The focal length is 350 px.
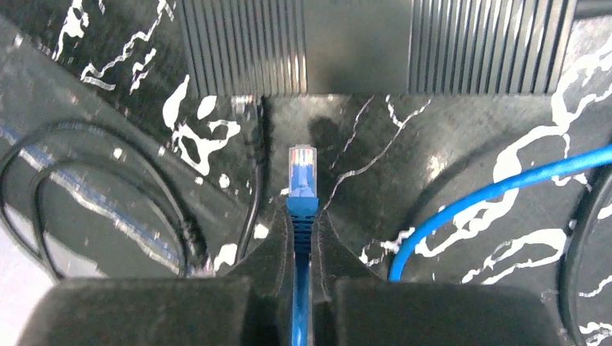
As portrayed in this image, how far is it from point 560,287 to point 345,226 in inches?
4.60

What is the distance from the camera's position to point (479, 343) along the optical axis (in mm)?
30

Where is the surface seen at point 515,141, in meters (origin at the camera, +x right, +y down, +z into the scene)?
(0.094, -0.014, 0.153)

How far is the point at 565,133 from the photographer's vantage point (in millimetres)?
148

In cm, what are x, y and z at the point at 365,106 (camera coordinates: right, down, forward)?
(2.8, -3.1, 16.1)

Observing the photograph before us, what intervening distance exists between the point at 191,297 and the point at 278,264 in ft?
0.182

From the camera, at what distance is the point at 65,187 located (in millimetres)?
221

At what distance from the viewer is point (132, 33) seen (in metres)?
0.170

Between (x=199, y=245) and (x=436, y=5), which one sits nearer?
(x=436, y=5)

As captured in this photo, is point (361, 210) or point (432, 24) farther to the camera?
point (361, 210)

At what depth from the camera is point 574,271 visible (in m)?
0.172

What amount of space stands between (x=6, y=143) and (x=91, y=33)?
104 mm

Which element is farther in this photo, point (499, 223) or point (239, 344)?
point (499, 223)

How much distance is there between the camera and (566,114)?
0.474 feet

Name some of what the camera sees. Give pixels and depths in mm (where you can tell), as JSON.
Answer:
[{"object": "ribbed matte-black switch box", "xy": [370, 34], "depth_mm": 138}, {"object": "blue cable", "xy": [513, 178]}]

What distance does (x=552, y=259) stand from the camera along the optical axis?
0.567 feet

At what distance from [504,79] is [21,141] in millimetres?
271

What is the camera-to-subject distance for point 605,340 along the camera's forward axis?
18.5 cm
